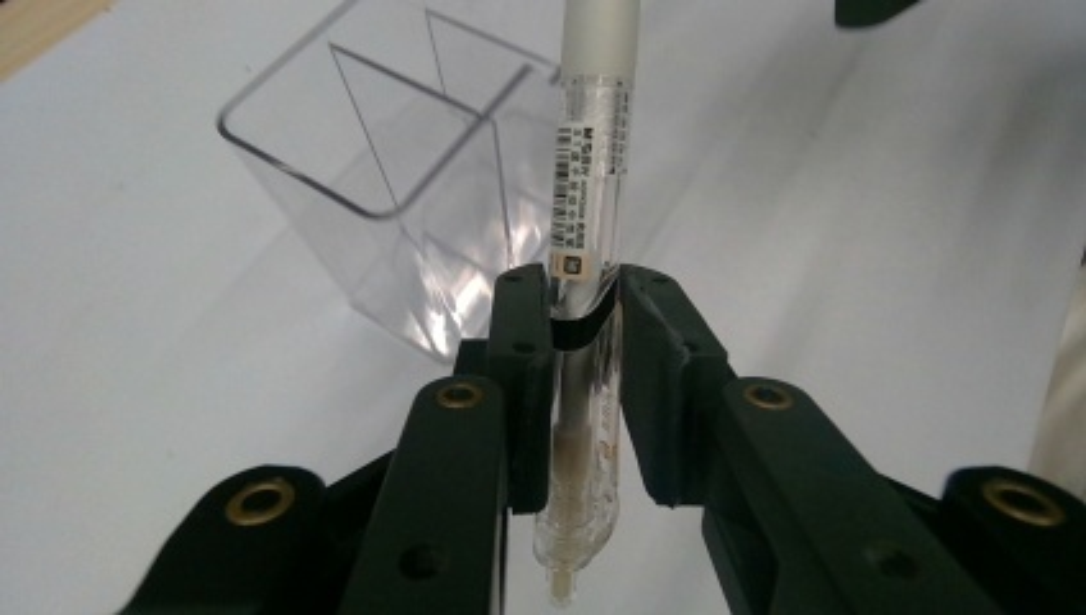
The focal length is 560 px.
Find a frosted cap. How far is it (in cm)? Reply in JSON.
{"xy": [605, 57], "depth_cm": 7.7}
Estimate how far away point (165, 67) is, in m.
0.293
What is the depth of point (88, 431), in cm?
21.4
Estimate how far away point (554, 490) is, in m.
0.098
